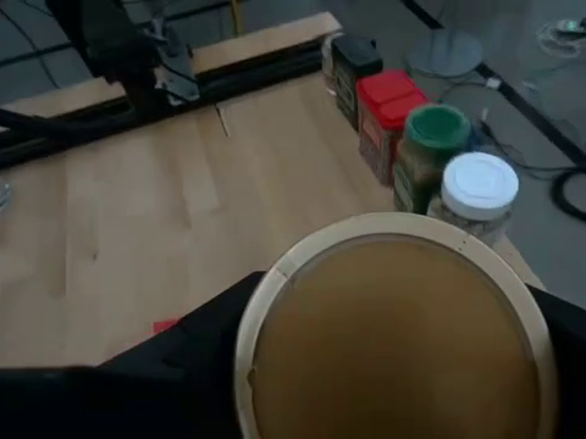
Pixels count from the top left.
Check which of the wide tan-lidded jar at column 394, row 343 and the green-lidded jar at column 432, row 142 is farther from the camera.
a) the green-lidded jar
b) the wide tan-lidded jar
a) the green-lidded jar
i wonder if the lid at column 479, row 190 is wider than 3 centimetres
a) Yes
b) No
a) Yes
Checking: how far is the lid at column 479, row 190 from the green-lidded jar at column 432, row 142?
a) 3.1 centimetres
b) 12.5 centimetres
c) 4.9 centimetres
d) 7.8 centimetres
c) 4.9 centimetres
